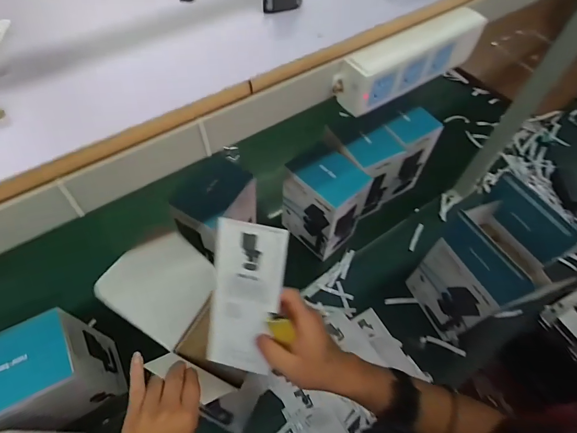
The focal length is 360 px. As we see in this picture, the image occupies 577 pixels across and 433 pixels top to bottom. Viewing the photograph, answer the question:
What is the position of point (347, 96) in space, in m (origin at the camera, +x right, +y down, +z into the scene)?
(0.057, -0.116, 0.345)

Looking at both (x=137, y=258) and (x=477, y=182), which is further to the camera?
(x=477, y=182)

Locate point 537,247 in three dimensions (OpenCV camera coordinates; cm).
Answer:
(42.4, 5.3, 60.8)

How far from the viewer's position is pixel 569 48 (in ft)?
1.95

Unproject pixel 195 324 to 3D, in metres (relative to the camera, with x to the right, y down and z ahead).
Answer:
(-0.139, 0.161, 0.532)

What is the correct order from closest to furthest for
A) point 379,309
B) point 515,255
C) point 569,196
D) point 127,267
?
point 127,267
point 515,255
point 379,309
point 569,196

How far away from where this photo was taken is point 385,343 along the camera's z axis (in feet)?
2.53

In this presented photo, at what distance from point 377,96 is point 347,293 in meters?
0.58

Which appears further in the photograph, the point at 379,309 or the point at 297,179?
the point at 379,309

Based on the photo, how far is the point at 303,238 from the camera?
87.7 centimetres

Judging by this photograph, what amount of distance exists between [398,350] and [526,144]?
2.593 feet

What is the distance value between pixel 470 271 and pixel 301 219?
365mm

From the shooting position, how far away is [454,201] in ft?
3.23

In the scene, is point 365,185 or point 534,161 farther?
point 534,161

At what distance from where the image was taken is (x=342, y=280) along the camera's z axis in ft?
2.79

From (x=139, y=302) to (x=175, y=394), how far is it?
8.07 inches

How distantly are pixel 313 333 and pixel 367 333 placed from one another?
44.0 cm

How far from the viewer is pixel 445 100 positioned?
50.76 inches

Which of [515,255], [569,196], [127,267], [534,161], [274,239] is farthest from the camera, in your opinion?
[534,161]

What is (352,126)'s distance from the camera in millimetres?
787

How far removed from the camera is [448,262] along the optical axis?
2.155 feet

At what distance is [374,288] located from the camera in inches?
33.19

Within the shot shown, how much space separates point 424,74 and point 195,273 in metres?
0.44
